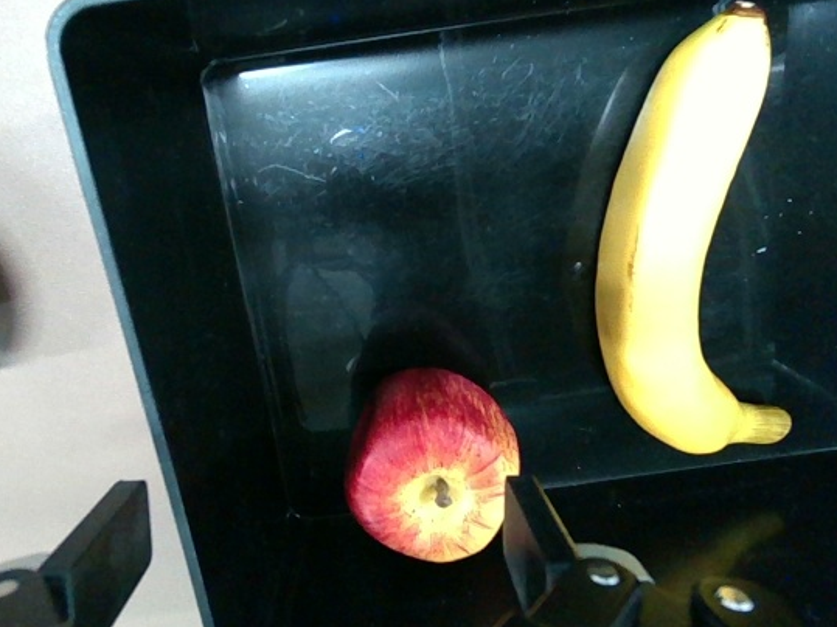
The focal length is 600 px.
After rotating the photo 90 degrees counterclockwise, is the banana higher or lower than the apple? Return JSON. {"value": "higher"}
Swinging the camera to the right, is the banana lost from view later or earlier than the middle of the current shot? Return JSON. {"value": "later"}
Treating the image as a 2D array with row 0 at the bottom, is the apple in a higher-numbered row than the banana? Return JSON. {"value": "no"}
